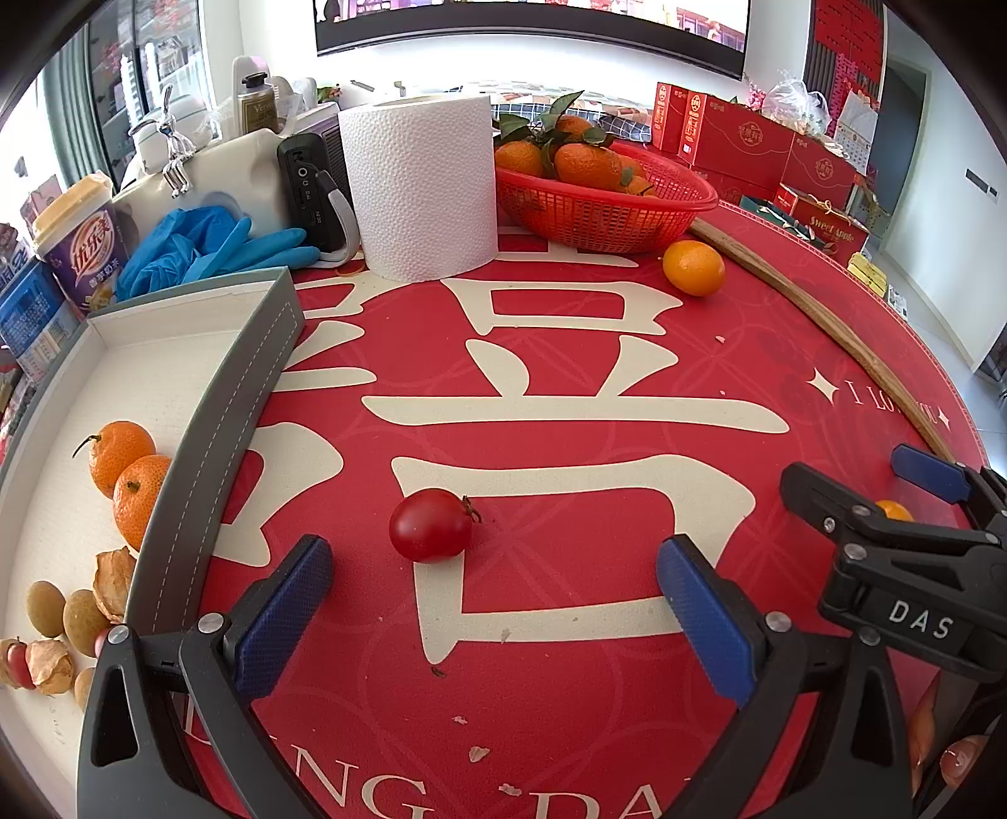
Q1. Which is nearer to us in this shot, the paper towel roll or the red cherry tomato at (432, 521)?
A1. red cherry tomato

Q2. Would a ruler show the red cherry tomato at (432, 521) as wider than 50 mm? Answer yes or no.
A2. No.

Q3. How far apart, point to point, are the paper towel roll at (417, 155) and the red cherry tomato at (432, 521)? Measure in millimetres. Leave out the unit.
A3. 156

